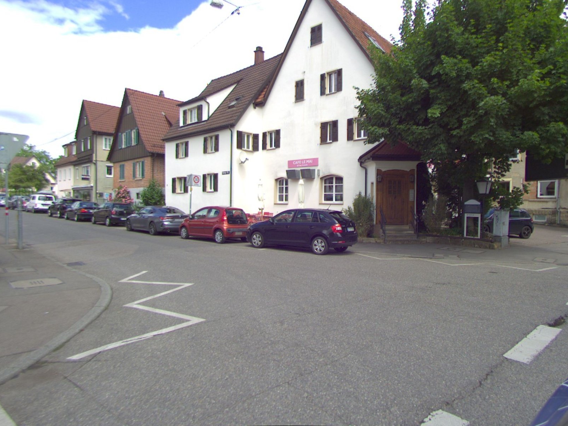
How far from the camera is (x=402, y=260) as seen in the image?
10.3 m

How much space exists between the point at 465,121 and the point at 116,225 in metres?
19.8

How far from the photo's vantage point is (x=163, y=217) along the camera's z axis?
54.2ft

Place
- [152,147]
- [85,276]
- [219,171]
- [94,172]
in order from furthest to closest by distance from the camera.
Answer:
[94,172] > [152,147] > [219,171] > [85,276]

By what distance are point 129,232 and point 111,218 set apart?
15.7 ft

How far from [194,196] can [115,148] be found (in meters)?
14.5

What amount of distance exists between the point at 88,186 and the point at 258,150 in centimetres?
2588

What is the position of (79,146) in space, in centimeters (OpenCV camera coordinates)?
(-2356, -743, 4093)

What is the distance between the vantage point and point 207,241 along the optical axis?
1433 centimetres

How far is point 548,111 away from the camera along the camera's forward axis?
972 centimetres

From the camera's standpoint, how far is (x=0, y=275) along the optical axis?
24.5 feet

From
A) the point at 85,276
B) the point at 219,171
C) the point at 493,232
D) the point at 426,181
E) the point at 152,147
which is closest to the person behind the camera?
the point at 85,276

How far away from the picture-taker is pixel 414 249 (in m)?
12.4

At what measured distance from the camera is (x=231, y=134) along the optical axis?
69.2 feet

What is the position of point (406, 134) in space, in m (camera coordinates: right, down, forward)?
(3.97, -2.46, 11.35)

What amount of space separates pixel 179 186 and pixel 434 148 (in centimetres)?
1933

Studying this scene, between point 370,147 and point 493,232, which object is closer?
point 493,232

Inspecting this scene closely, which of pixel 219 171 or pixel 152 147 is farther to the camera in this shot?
pixel 152 147

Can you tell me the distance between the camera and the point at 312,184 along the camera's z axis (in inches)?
755

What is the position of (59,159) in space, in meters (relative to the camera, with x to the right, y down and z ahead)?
(-30.55, -7.05, 48.39)

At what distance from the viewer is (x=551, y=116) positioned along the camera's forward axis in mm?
9834

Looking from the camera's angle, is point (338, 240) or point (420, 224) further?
point (420, 224)

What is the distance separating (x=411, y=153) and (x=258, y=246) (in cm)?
783
